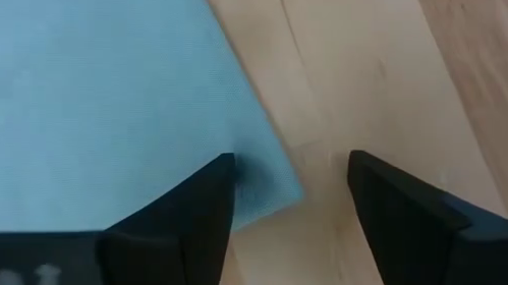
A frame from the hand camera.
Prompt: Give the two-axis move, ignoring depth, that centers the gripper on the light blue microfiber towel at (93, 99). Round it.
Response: left: 3 in; up: 1 in

